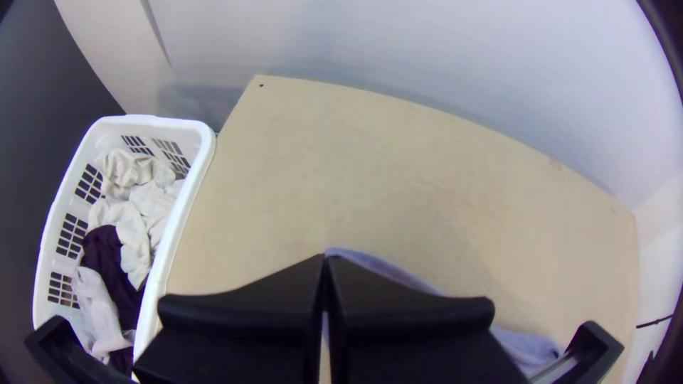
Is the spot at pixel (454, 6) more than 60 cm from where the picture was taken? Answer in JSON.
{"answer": false}
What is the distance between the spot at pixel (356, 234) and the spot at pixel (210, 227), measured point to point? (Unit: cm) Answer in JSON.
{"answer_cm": 17.0}
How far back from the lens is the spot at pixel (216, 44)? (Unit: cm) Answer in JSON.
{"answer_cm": 46.3}
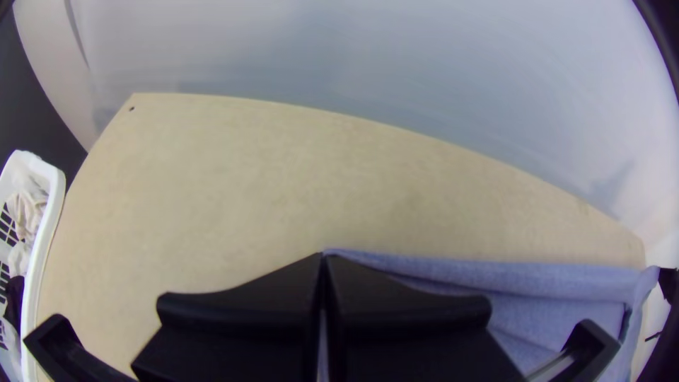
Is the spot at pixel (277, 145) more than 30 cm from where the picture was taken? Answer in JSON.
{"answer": false}
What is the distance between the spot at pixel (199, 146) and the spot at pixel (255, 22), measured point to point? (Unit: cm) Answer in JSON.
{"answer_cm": 19.2}
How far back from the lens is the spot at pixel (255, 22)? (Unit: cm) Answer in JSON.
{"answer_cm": 24.2}
